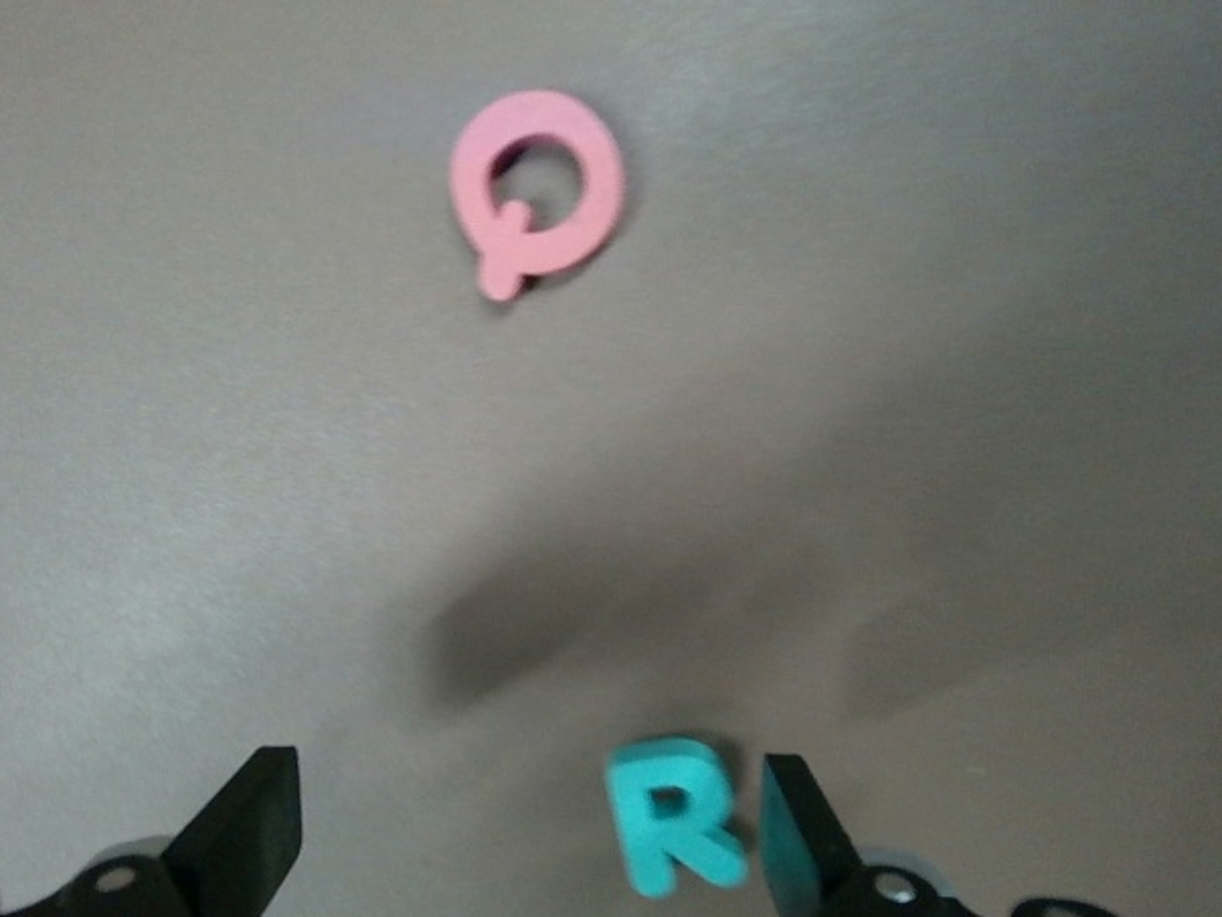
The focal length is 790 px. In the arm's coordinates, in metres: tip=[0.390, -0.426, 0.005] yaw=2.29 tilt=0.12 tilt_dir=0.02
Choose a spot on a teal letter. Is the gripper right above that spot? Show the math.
Teal letter: at (666, 784)
Spot straight below the gripper: (539, 760)
Error right in the picture ≈ 0.029 m
Error up in the picture ≈ -0.002 m
Picture right, in the arm's axes = (cos(yaw), sin(yaw)) = (cos(2.29), sin(2.29)) = (-0.659, 0.752)
Picture up, in the arm's axes = (-sin(yaw), cos(yaw)) = (-0.752, -0.659)
Move = error right · picture right + error up · picture up = 0.029 · (-0.659, 0.752) + (-0.002) · (-0.752, -0.659) = (-0.018, 0.023) m
Target = tip + move = (0.390, -0.426) + (-0.018, 0.023) = (0.372, -0.403) m
Distance to move = √((-0.018)² + 0.023²) = 0.029 m
Lined up (within 0.02 m)? 0.029 ≥ 0.02, so no
